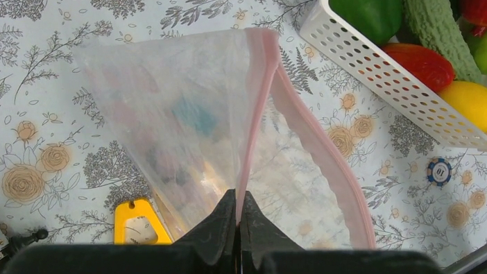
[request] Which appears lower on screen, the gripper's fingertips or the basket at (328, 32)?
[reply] In the picture, the gripper's fingertips appear lower than the basket at (328, 32).
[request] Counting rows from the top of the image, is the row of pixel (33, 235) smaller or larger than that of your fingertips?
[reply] The row number is larger for pixel (33, 235).
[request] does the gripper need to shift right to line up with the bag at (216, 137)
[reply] no
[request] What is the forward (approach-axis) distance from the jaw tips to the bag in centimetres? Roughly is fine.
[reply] The bag: 13 centimeters.
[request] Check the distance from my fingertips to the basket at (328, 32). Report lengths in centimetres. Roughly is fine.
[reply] That's about 25 centimeters.
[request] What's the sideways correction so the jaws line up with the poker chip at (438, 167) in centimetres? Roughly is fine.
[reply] It comes to 28 centimeters right.
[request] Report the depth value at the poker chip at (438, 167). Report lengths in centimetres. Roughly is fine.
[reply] Somewhere near 42 centimeters.
